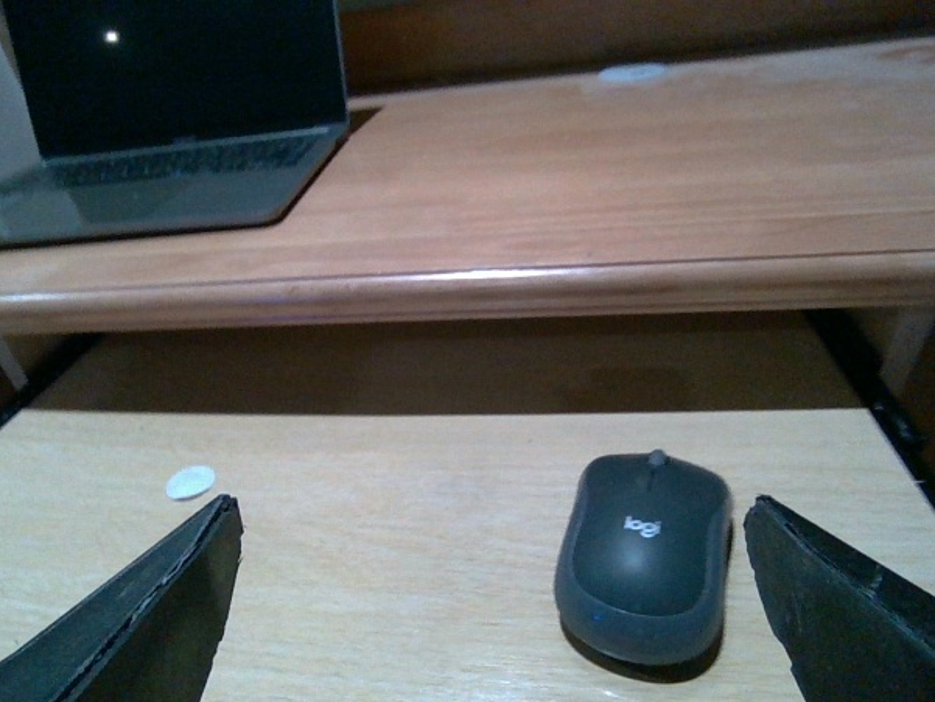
To face the pulled-out light wood tray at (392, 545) head-on, the hand should translate 0.03 meters left and 0.13 meters down.
To face the mouse head-on, the hand should translate 0.06 meters right and 0.08 meters down.
The distance between the lens and the mouse is 0.21 meters.
